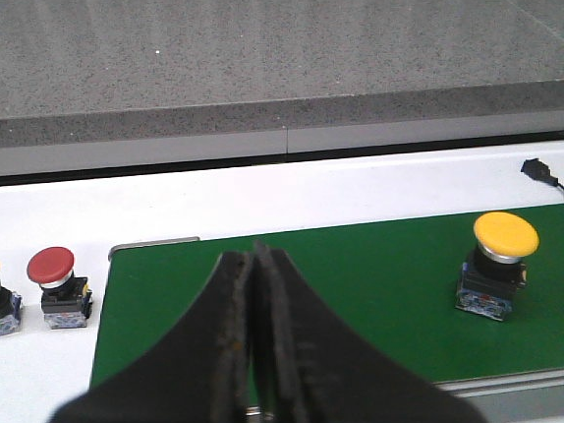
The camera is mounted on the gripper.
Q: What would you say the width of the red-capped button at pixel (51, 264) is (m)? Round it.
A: approximately 0.04 m
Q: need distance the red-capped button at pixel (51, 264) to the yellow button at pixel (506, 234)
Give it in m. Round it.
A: approximately 0.35 m
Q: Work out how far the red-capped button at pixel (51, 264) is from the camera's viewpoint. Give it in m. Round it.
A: approximately 0.41 m
